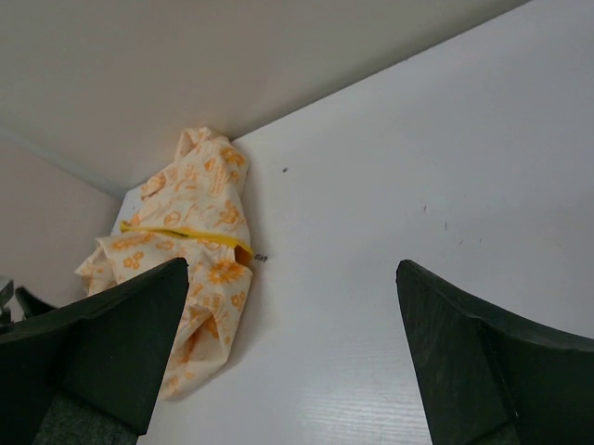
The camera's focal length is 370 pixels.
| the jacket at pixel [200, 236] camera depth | 0.56 m |
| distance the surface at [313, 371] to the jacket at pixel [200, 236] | 0.26 m |
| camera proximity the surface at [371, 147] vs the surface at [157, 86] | the surface at [371, 147] |
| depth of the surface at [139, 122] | 0.77 m |
